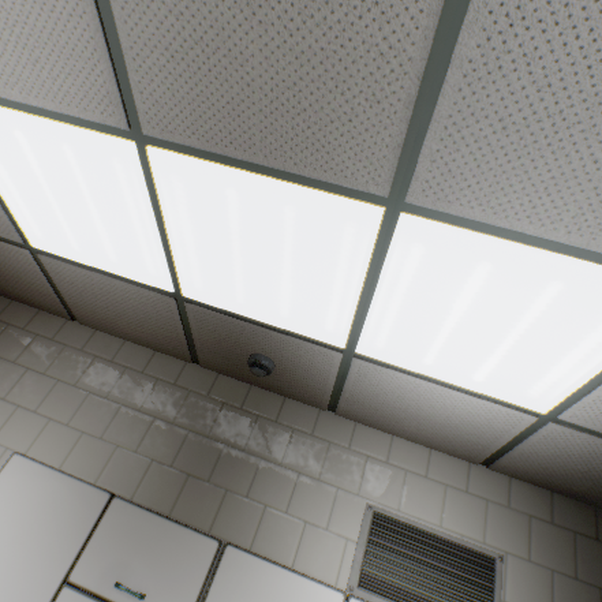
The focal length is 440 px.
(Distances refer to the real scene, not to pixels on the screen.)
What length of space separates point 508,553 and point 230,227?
7.83 feet

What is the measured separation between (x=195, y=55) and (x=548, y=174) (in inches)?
43.1

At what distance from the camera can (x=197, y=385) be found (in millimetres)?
2997

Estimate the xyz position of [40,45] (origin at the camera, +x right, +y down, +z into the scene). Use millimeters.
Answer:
(-900, -879, 1476)

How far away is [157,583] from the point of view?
195cm

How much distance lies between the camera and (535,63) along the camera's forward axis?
3.52 ft

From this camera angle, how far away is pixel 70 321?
3234mm

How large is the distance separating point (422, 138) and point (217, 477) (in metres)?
2.23

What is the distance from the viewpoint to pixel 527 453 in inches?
98.4

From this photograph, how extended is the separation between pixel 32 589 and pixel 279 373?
1595 millimetres

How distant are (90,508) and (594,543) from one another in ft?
9.19

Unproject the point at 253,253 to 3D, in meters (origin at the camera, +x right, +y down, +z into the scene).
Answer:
(-0.22, -0.21, 1.95)

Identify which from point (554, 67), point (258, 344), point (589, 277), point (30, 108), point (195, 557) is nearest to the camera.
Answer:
point (554, 67)

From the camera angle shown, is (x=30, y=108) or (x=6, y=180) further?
(x=6, y=180)

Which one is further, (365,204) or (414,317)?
(414,317)

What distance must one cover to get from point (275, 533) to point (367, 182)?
80.2 inches

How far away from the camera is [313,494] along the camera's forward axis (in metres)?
2.63

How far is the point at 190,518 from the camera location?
2501mm

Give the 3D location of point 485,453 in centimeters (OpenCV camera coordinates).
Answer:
(110, 92, 266)

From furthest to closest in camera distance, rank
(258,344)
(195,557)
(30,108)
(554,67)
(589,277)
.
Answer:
1. (258,344)
2. (195,557)
3. (30,108)
4. (589,277)
5. (554,67)

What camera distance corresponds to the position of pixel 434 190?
4.66 feet

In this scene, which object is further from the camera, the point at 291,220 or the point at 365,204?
the point at 291,220

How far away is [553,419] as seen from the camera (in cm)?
219
